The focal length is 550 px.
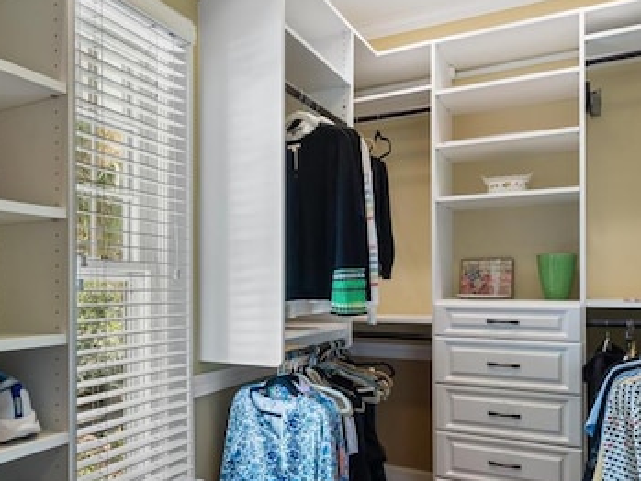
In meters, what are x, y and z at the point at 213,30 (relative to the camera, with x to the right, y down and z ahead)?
(-0.43, -0.84, 2.25)

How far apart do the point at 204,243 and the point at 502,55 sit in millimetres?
1957

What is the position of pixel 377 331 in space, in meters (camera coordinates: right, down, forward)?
(0.34, 0.56, 3.32)

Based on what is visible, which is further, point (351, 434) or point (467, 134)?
point (467, 134)

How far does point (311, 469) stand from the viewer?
6.29ft

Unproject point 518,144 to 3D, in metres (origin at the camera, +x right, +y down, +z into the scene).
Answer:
(0.98, -0.47, 2.81)

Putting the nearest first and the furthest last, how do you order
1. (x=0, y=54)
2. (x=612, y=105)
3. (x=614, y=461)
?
(x=0, y=54) → (x=614, y=461) → (x=612, y=105)

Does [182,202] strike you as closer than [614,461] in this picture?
No

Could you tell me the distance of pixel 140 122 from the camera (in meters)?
1.94

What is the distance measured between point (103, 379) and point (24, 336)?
598mm

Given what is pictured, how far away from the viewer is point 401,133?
3.41 metres

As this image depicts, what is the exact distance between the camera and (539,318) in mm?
2537

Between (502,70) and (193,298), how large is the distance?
2152mm

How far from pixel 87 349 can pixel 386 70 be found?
230cm

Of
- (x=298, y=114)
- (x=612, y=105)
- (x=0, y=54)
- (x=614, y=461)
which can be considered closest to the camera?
(x=0, y=54)

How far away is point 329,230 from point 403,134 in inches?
54.0

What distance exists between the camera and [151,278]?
1.96 metres

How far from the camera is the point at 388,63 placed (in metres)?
3.11

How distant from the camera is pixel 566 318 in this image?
2493mm

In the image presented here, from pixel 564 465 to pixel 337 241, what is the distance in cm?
146

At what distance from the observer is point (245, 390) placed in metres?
2.18

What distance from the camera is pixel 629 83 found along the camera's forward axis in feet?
9.49

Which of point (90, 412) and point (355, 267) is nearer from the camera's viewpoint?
point (90, 412)
